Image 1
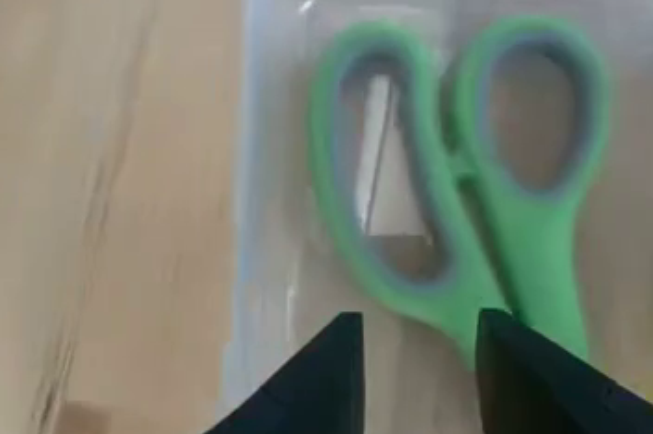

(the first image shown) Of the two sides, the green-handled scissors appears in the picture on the right.
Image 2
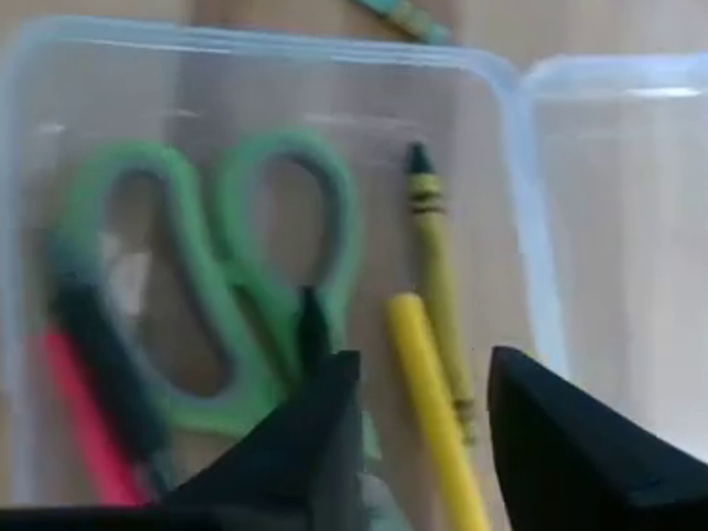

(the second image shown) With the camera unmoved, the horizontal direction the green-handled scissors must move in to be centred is right.
